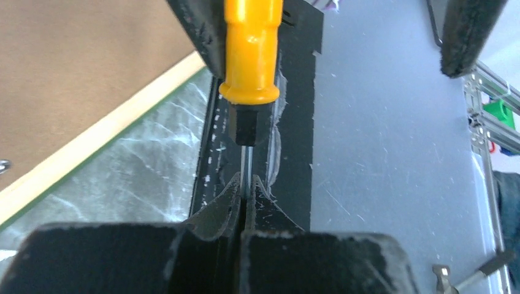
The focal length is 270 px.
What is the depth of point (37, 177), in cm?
16.2
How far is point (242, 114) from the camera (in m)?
0.084
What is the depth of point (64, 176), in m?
0.170
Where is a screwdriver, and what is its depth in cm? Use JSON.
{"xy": [248, 89], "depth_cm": 7.9}
